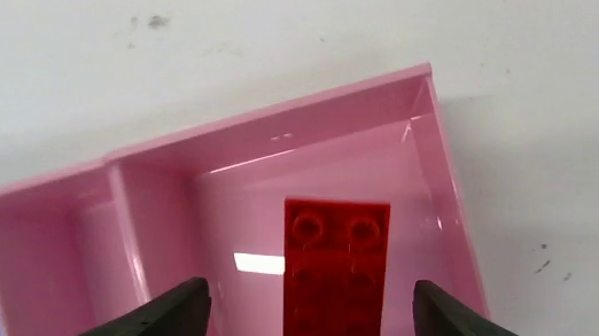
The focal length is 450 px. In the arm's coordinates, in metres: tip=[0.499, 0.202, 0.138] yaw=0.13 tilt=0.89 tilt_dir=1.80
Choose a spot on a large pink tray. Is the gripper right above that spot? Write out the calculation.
Large pink tray: pixel (83, 243)
Where the gripper would land: (309, 289)
Error right in the image: about -0.161 m
Error up in the image: about 0.012 m
Image right, in the arm's axes = (cos(yaw), sin(yaw)) = (cos(0.13), sin(0.13)) = (0.992, 0.130)
Image up, in the arm's axes = (-sin(yaw), cos(yaw)) = (-0.130, 0.992)
Move = error right * image right + error up * image up = -0.161 * (0.992, 0.130) + 0.012 * (-0.130, 0.992) = (-0.161, -0.009) m
Goal = tip + move = (0.499, 0.202) + (-0.161, -0.009) = (0.338, 0.193) m
Distance to move = sqrt((-0.161)^2 + (-0.009)^2) = 0.161 m
Lined up (within 0.02 m)? 0.161 >= 0.02, so no
